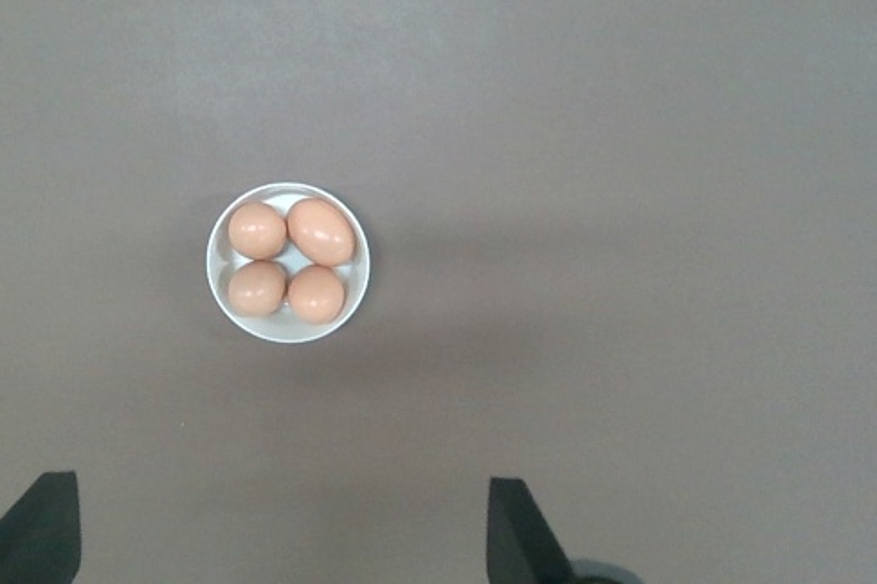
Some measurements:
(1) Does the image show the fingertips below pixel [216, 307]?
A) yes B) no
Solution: A)
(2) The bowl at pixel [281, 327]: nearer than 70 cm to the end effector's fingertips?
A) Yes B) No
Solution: A)
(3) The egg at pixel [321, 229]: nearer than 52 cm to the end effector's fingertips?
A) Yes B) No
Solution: A)
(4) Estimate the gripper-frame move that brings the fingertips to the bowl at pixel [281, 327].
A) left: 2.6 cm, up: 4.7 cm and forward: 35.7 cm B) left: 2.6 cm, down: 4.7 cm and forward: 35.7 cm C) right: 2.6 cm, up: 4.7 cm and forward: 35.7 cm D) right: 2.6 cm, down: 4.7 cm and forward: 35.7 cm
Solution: B)
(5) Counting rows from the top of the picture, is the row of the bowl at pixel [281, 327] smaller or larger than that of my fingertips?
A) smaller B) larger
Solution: A)
